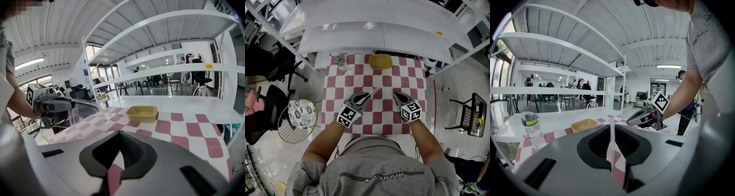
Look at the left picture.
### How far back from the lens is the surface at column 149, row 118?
That's 28.4 cm.

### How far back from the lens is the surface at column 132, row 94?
That's 302.8 cm.

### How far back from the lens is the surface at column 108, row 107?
That's 46.6 cm.

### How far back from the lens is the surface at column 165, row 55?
That's 426.0 cm.

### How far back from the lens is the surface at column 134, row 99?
That's 107.2 cm.

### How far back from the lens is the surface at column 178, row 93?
That's 185.0 cm.

